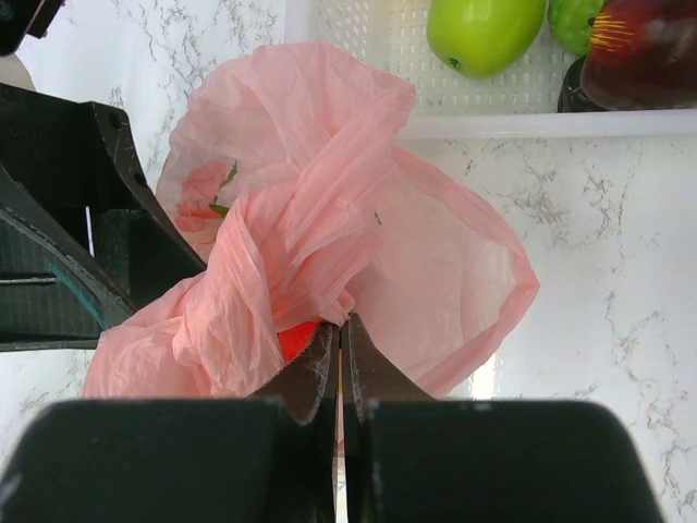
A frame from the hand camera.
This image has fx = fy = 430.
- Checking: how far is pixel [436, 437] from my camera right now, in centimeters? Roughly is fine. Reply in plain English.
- Roughly 3 cm.
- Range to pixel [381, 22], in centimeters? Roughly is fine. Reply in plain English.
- 37 cm.
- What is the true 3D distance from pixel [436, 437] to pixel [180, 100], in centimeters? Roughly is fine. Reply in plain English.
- Roughly 46 cm.
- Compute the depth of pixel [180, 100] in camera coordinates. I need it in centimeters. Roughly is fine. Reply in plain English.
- Around 42 cm.
